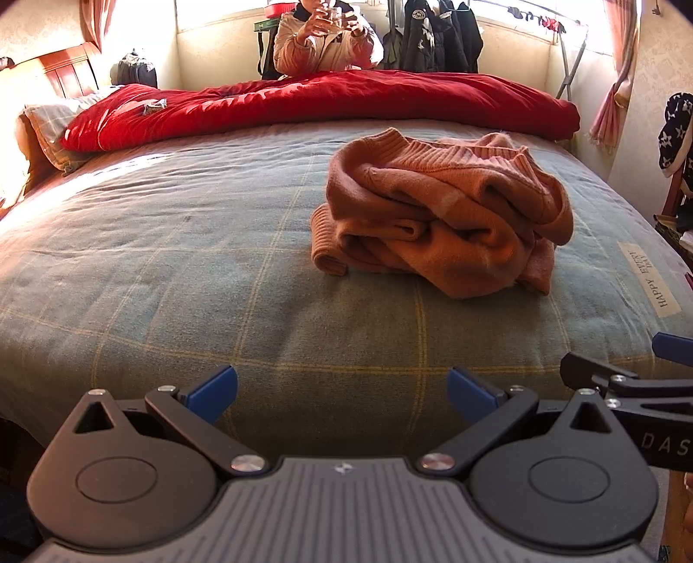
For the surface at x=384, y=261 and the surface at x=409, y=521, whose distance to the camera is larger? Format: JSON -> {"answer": "surface at x=384, y=261"}
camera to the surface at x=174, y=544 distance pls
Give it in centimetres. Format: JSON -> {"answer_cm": 3.5}
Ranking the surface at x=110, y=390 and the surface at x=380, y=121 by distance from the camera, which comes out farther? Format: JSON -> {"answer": "surface at x=380, y=121"}
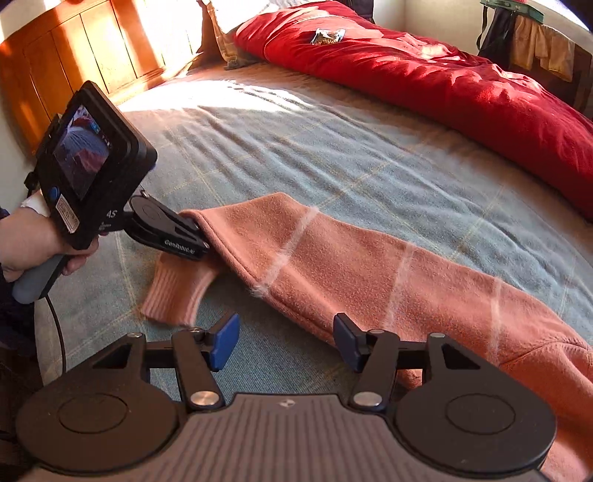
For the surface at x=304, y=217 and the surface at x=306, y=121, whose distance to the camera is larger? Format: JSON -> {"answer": "surface at x=306, y=121"}
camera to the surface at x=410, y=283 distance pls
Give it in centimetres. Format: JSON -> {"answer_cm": 23.9}
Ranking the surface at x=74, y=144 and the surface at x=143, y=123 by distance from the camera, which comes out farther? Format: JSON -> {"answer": "surface at x=143, y=123"}
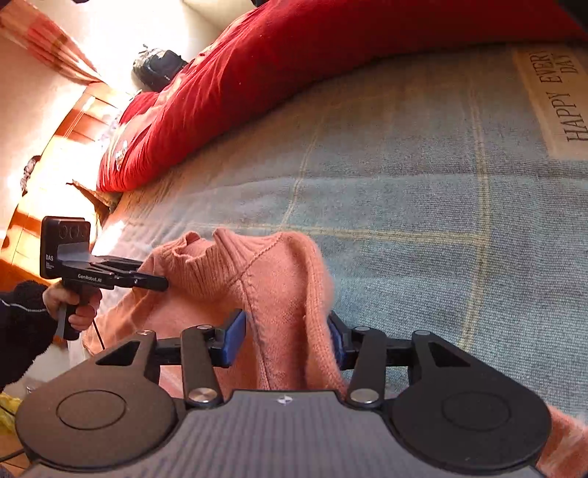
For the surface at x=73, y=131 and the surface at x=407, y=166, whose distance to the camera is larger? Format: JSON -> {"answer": "surface at x=73, y=131"}
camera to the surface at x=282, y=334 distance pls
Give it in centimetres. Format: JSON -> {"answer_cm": 14.1}
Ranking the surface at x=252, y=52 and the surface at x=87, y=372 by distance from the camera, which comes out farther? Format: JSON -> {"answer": "surface at x=252, y=52"}
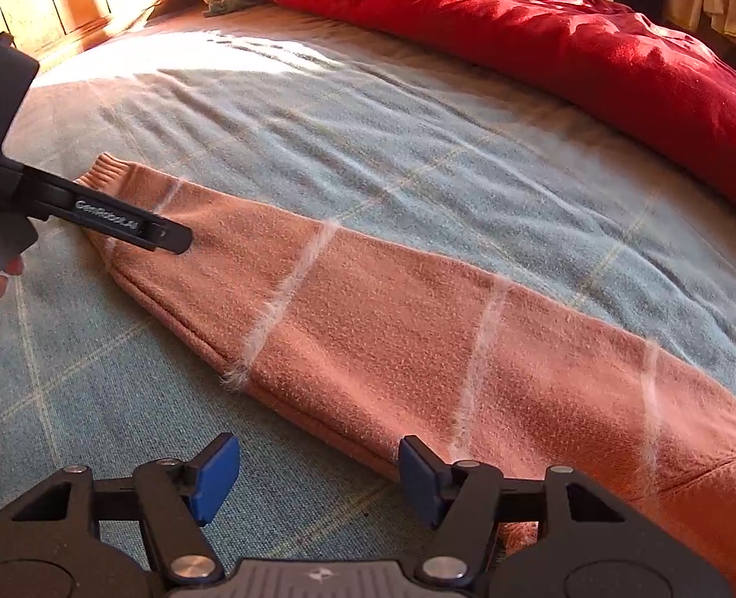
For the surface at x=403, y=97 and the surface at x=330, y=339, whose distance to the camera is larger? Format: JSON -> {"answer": "surface at x=403, y=97"}
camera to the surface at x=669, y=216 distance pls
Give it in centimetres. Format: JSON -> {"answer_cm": 32.0}
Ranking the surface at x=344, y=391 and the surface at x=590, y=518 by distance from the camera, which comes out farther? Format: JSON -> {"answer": "surface at x=344, y=391"}
